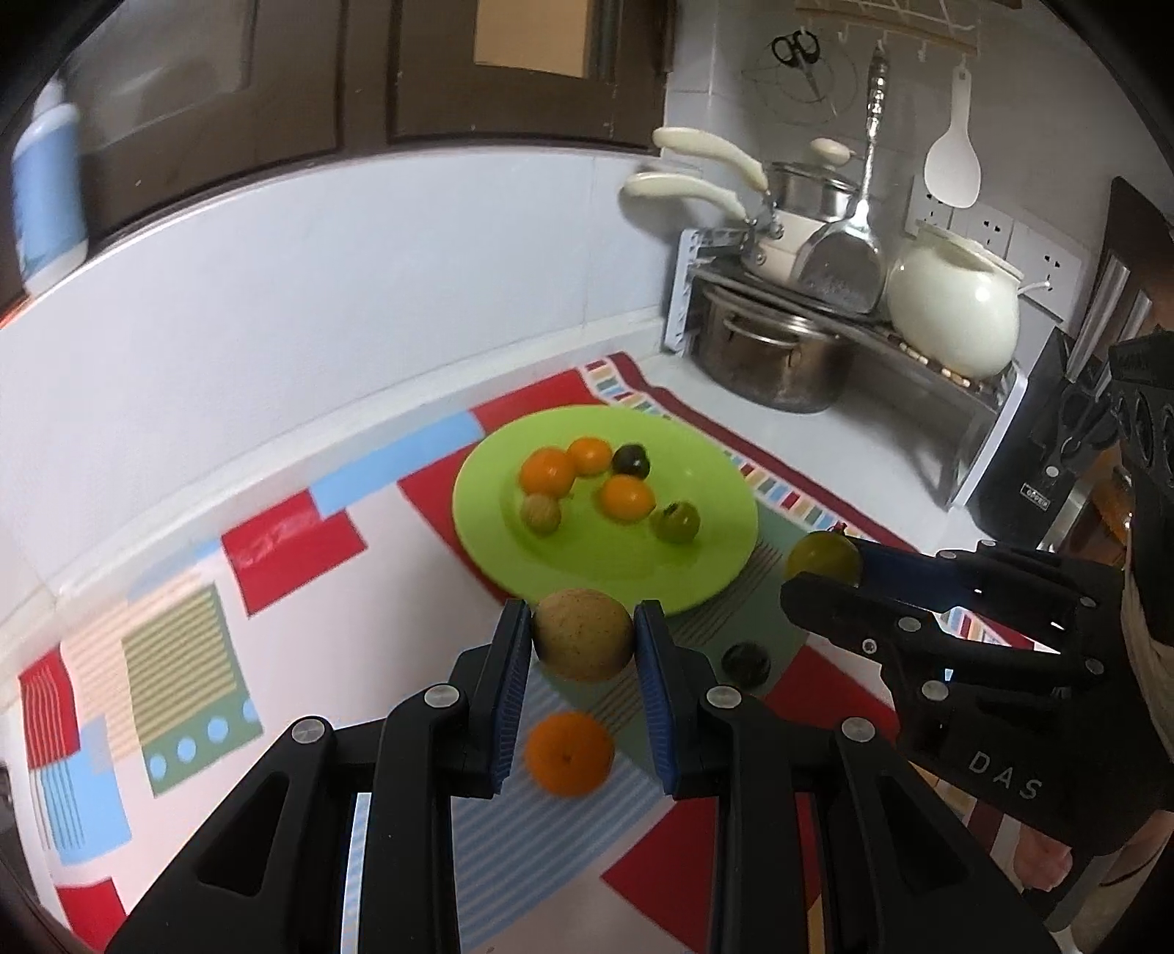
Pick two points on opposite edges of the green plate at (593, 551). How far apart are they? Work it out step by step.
Real size ≈ 21.5 cm
Edges: (453, 496), (757, 518)
Apparent size = √((757 − 453)² + (518 − 496)²) = 305 px
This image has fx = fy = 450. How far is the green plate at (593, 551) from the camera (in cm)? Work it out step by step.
Distance from the camera = focal length × real size ÷ apparent size = 450 × 21.5 ÷ 305 = 31.7 cm
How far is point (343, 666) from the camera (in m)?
0.223
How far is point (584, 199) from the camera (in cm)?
35.5
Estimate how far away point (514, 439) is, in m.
0.362
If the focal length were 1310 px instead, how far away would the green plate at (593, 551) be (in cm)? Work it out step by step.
Distance from the camera = focal length × real size ÷ apparent size = 1310 × 21.5 ÷ 305 = 92.3 cm
